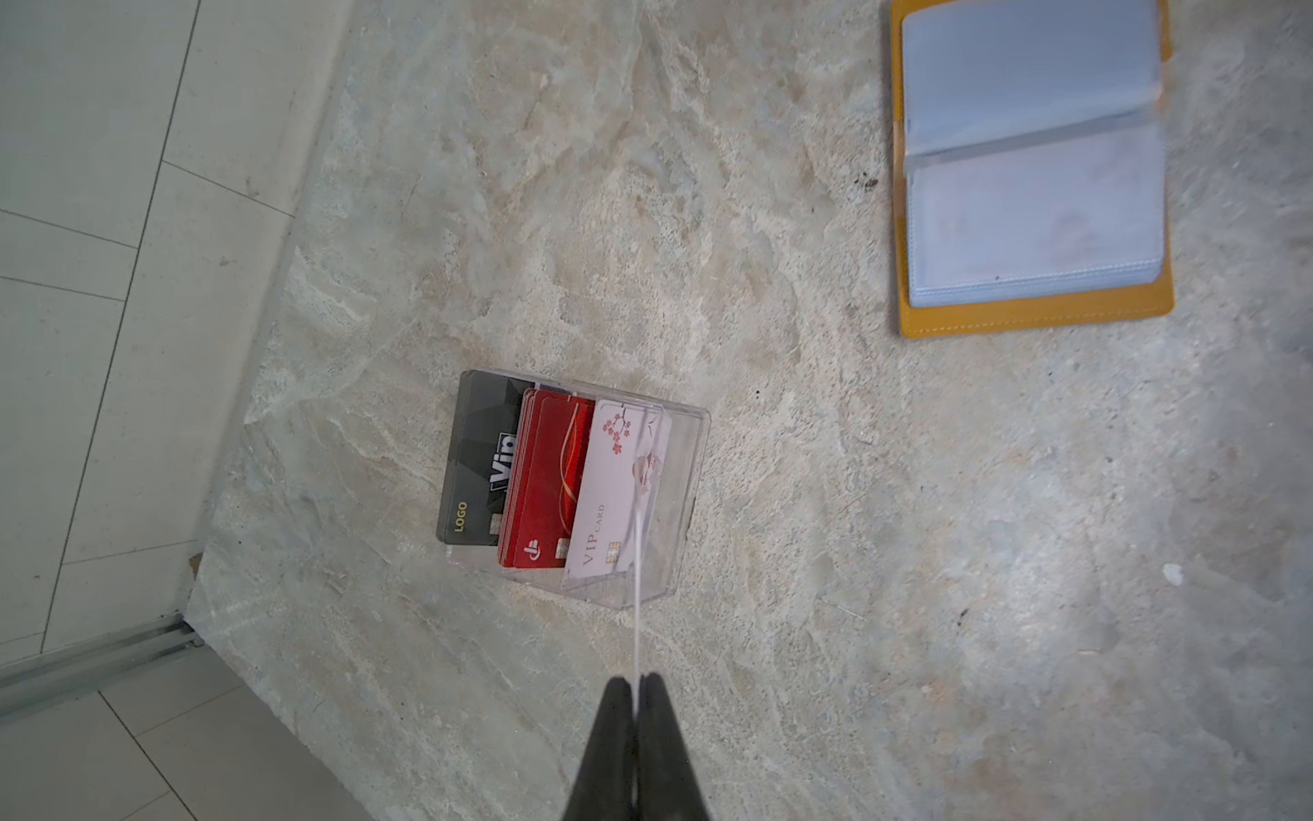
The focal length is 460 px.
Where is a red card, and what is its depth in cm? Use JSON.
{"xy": [554, 414], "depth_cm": 23.6}
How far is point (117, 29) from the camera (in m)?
0.277
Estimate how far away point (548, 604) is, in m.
0.305
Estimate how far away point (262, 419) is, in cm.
38.9
